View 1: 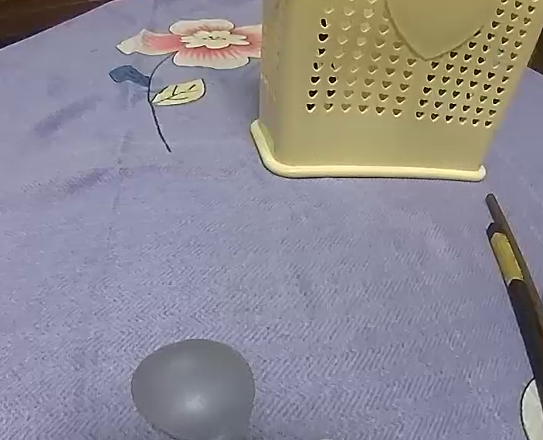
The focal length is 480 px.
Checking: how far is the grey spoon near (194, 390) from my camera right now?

Its depth is about 13.5 centimeters.

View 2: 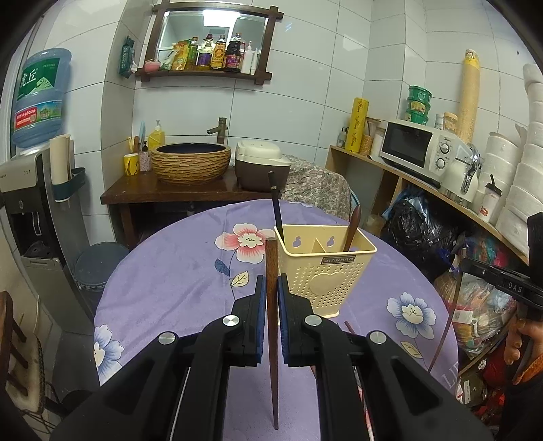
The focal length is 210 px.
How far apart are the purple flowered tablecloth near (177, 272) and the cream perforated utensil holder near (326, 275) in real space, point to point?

approx 28.6 centimeters

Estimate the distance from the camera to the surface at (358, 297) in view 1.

Looks like 17.5 centimeters.

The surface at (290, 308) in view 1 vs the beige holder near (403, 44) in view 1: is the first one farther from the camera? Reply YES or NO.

NO

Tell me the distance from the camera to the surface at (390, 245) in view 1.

The surface at (390, 245) in view 1 sits about 20.1 centimeters away.

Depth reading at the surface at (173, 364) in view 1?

It's 14.2 centimeters away.

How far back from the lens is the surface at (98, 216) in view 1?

Estimated at 19.8 centimeters.

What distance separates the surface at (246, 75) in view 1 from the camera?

34.5 centimeters.

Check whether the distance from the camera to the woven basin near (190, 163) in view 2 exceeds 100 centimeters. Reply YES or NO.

NO

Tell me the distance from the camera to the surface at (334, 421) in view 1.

Roughly 13.1 centimeters from the viewpoint.

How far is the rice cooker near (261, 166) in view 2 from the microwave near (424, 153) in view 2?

Straight line: 76.0 centimeters.

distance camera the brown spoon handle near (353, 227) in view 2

I'd estimate 31.3 centimeters.

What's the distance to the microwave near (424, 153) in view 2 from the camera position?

The microwave near (424, 153) in view 2 sits about 73.4 centimeters away.

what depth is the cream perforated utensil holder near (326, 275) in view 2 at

Its depth is about 27.0 centimeters.

